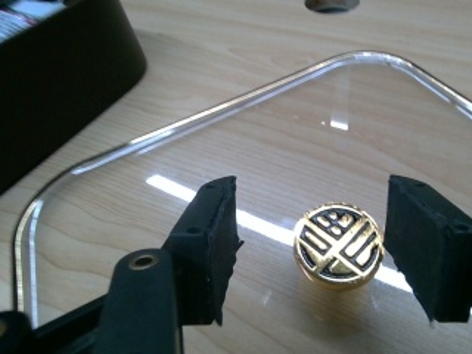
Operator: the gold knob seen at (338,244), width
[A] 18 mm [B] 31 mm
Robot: B
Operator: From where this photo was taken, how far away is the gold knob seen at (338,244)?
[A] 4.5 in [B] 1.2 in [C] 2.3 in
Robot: A
